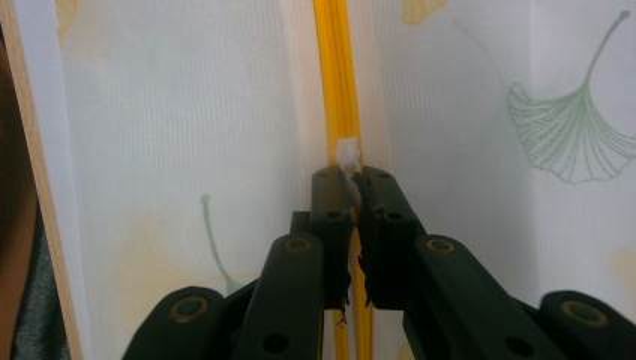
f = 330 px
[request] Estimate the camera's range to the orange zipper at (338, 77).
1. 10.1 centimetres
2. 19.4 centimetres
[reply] 1. 10.1 centimetres
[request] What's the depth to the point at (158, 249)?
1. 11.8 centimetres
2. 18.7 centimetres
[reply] 1. 11.8 centimetres
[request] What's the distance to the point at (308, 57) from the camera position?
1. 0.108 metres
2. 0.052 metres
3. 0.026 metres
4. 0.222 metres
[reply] 1. 0.108 metres
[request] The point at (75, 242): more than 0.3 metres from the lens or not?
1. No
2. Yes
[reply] 1. No
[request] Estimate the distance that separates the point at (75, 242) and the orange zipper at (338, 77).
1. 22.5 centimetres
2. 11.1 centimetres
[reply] 2. 11.1 centimetres
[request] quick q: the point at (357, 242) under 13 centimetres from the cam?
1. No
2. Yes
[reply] 2. Yes
